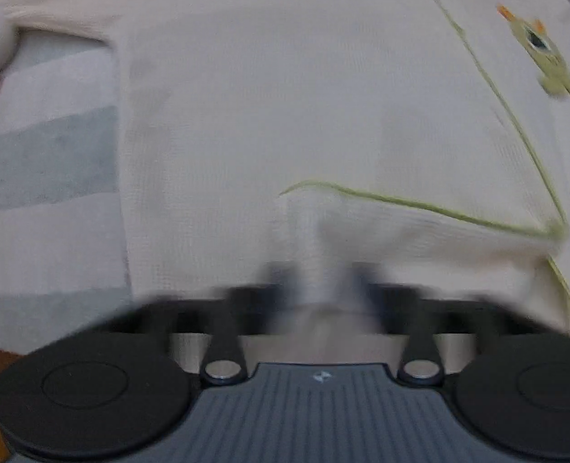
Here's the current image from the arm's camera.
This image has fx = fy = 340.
Input: Which one is more in the foreground, the point at (554, 428) or the point at (410, 116)?
Output: point at (554, 428)
Input: What is the depth value of the point at (303, 89)? In cm, please.
Output: 22.9
Input: The point at (38, 316) or the point at (118, 343): which one is nearer the camera?
Output: point at (118, 343)
Input: what depth is the point at (129, 175) at
In cm, please.
Output: 19.6
